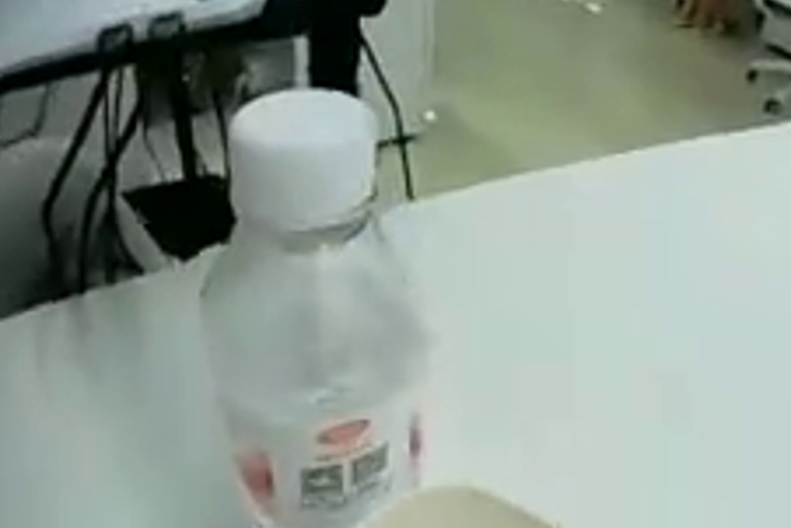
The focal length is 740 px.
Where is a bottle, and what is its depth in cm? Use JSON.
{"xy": [313, 337], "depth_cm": 16.7}
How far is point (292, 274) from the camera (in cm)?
16.3
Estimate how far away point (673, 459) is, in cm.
30.9
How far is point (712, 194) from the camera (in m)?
0.48
